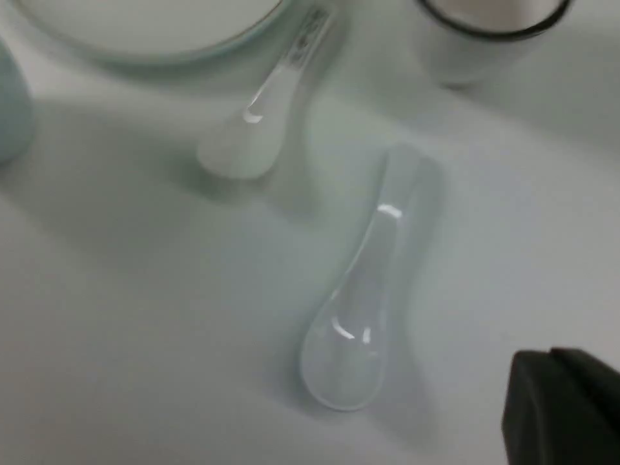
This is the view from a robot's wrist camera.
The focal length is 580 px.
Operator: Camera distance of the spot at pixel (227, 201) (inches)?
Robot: 12.7 inches
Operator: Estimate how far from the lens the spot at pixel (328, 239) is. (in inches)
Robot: 12.5 inches
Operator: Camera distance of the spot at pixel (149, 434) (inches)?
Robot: 11.4 inches
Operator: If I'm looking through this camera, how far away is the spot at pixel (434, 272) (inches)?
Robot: 12.3 inches
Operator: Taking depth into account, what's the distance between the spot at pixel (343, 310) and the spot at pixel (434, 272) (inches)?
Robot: 2.1 inches
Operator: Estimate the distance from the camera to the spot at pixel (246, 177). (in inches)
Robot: 12.7 inches
